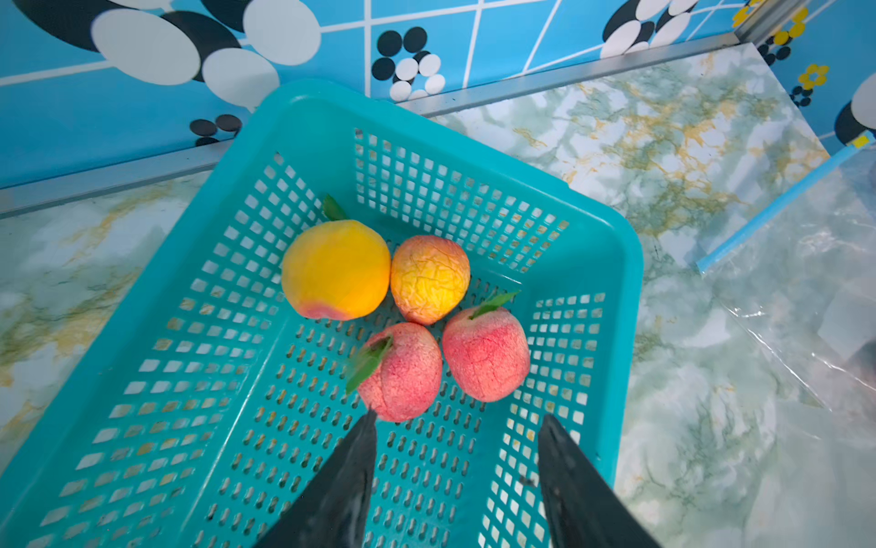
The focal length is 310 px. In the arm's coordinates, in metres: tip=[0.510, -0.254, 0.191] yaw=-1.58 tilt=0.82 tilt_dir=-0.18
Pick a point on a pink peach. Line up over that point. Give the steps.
Pink peach: pixel (400, 373)
Spot straight below the gripper: (419, 399)
Gap right in the picture ~ -0.014 m
Gap up in the picture ~ 0.015 m
Picture right, in the arm's axes = (cos(yaw), sin(yaw)) = (cos(-1.58), sin(-1.58)) = (-0.009, -1.000)
Picture up, in the arm's axes = (-sin(yaw), cos(yaw)) = (1.000, -0.009)
Move = gap right * picture right + gap up * picture up = -0.014 * (-0.009, -1.000) + 0.015 * (1.000, -0.009) = (0.015, 0.014) m
New position = tip + move = (0.510, -0.254) + (0.015, 0.014) = (0.525, -0.240) m
Distance to move = sqrt(0.015**2 + 0.014**2) = 0.021 m
Already lined up (within 0.02 m)? 0.021 >= 0.02, so no
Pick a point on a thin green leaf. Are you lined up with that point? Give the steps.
Thin green leaf: pixel (367, 363)
Spot straight below the gripper: (419, 399)
Gap right in the picture ~ -0.036 m
Gap up in the picture ~ 0.022 m
Picture right, in the arm's axes = (cos(yaw), sin(yaw)) = (cos(-1.58), sin(-1.58)) = (-0.009, -1.000)
Picture up, in the arm's axes = (-sin(yaw), cos(yaw)) = (1.000, -0.009)
Move = gap right * picture right + gap up * picture up = -0.036 * (-0.009, -1.000) + 0.022 * (1.000, -0.009) = (0.022, 0.036) m
New position = tip + move = (0.510, -0.254) + (0.022, 0.036) = (0.532, -0.218) m
Distance to move = sqrt(0.022**2 + 0.036**2) = 0.042 m
Lined up (within 0.02 m)? 0.042 >= 0.02, so no
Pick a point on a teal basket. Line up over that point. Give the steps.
Teal basket: pixel (303, 100)
Spot straight below the gripper: (419, 399)
Gap right in the picture ~ -0.087 m
Gap up in the picture ~ 0.174 m
Picture right, in the arm's axes = (cos(yaw), sin(yaw)) = (cos(-1.58), sin(-1.58)) = (-0.009, -1.000)
Picture up, in the arm's axes = (-sin(yaw), cos(yaw)) = (1.000, -0.009)
Move = gap right * picture right + gap up * picture up = -0.087 * (-0.009, -1.000) + 0.174 * (1.000, -0.009) = (0.175, 0.085) m
New position = tip + move = (0.510, -0.254) + (0.175, 0.085) = (0.685, -0.169) m
Distance to move = sqrt(0.175**2 + 0.085**2) = 0.195 m
Already lined up (within 0.02 m)? 0.195 >= 0.02, so no
